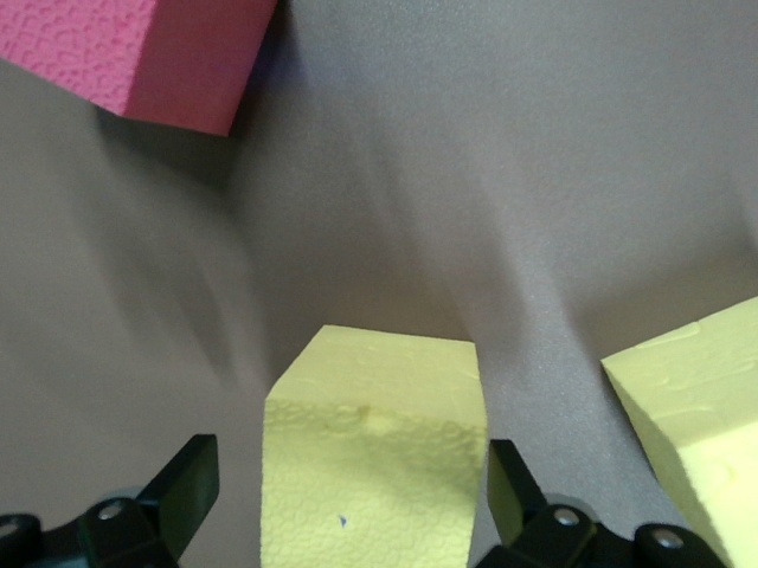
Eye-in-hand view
After swapping the yellow foam cube @ column 374, row 423 with the pink block @ column 169, row 62, is the yellow foam cube @ column 374, row 423 on the left or right side of the pink block @ column 169, row 62, as seen by the camera?
left
Does a tool sliding straight from the yellow foam cube @ column 374, row 423 to the pink block @ column 169, row 62 move toward the image's right edge?
no
